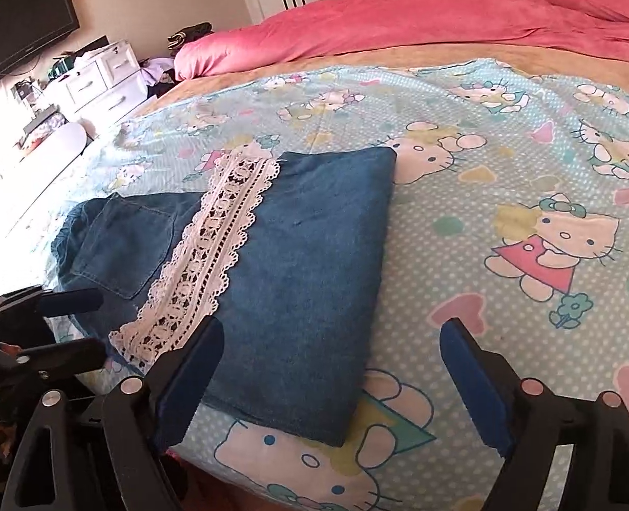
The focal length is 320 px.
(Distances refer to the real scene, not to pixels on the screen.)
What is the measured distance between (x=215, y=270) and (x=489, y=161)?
24.8 cm

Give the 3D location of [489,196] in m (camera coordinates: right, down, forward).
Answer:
(0.135, -0.045, 0.213)

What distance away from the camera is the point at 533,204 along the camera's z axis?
193 millimetres

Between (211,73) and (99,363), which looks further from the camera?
(211,73)

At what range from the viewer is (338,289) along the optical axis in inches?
6.92

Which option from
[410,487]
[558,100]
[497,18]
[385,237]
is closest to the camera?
[410,487]

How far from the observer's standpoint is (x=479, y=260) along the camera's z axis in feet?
0.572

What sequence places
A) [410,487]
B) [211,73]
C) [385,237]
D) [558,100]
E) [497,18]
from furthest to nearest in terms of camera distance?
[211,73]
[497,18]
[558,100]
[385,237]
[410,487]

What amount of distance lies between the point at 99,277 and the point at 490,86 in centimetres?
53.4

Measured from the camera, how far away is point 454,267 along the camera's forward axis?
6.97 inches

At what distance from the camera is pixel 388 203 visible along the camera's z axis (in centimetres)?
22.1

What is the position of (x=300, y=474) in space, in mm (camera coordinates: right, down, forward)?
(-9, 119, 140)

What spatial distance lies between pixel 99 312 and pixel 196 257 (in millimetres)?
114

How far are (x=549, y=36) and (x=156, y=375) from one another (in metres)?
0.952

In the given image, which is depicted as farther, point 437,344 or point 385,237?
point 385,237

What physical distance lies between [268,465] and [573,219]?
0.258 m

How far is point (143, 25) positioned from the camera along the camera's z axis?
1.588 metres

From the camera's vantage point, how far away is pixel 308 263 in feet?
0.634

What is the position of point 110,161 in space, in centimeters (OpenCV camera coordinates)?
(-43.9, -19.2, 54.6)

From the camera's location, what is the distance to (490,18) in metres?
0.507

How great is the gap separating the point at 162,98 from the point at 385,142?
0.891 metres

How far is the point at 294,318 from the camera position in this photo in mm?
172

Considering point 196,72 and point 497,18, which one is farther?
point 196,72
